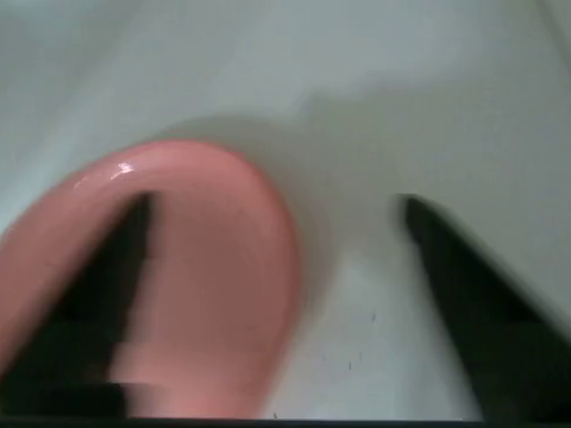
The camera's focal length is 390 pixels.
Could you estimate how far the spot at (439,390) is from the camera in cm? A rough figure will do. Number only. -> 14
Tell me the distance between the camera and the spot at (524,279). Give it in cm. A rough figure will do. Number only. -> 15
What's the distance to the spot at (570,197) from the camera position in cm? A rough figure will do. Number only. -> 17
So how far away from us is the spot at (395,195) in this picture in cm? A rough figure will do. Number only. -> 19
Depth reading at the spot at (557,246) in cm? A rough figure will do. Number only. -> 16
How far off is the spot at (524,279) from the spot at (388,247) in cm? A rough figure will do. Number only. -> 5
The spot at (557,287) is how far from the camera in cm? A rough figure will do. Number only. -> 15
